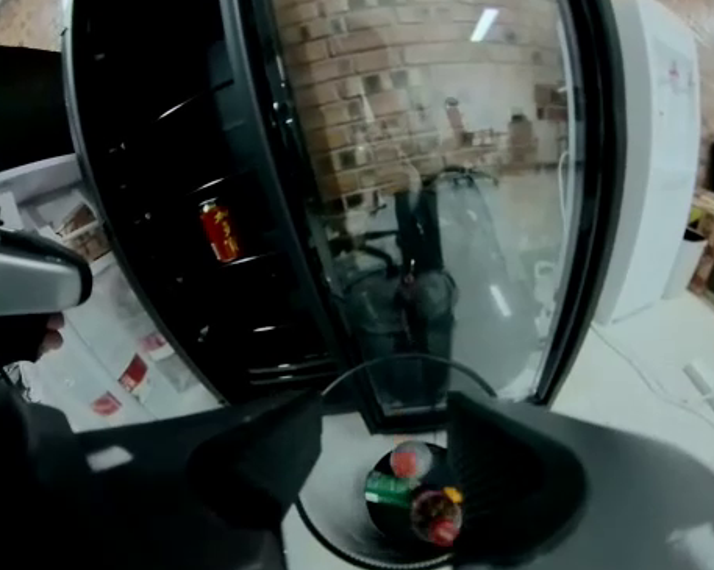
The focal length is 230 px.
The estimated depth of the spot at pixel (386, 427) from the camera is 42.6 cm.
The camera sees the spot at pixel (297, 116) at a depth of 20.3 cm.
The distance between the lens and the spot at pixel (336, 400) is 50.5 cm.
